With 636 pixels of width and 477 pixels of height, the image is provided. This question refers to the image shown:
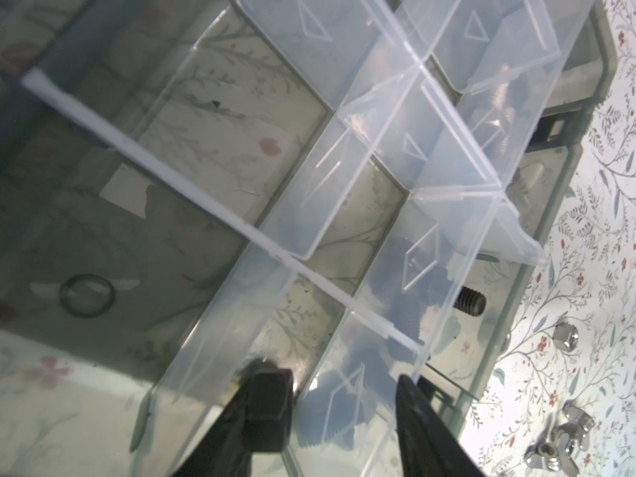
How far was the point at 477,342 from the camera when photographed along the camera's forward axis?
0.146 metres

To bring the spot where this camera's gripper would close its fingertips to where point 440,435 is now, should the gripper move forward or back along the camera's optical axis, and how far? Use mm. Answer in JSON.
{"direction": "back", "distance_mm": 27}

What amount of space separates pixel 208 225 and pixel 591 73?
0.263 metres

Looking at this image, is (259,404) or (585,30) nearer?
(259,404)

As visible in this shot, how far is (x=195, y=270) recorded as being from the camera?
11.5 centimetres

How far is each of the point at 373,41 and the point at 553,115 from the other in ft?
0.572

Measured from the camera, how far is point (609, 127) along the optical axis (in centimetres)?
28.8

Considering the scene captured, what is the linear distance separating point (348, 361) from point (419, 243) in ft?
0.209

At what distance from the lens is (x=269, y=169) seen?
125mm

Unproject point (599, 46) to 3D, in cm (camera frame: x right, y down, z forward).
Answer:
(18.5, -11.8, 16.9)

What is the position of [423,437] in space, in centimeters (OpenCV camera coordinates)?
(2.8, 4.9, 6.9)

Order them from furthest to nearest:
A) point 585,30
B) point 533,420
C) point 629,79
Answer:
point 629,79 > point 533,420 > point 585,30

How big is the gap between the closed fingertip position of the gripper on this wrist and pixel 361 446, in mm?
28

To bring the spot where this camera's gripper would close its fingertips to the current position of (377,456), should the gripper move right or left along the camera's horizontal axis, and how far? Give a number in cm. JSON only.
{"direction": "right", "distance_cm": 1.9}

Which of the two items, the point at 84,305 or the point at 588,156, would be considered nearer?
the point at 84,305

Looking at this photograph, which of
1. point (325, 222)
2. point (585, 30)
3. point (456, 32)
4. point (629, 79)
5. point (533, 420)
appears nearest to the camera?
point (325, 222)

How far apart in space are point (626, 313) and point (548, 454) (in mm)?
248

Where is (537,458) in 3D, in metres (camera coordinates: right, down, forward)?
(0.226, 0.211, 0.268)

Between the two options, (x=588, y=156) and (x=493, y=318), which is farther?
(x=588, y=156)

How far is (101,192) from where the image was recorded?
3.94 inches

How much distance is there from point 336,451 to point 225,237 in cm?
9.5

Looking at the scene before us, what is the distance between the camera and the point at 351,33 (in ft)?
0.298

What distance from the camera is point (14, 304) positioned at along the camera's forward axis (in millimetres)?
93

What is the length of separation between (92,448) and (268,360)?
0.234 ft

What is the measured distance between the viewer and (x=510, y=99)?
13.5cm

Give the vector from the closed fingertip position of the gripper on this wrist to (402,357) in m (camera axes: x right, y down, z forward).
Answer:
(0.032, -0.006, 0.012)

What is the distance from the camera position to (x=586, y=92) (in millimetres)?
174
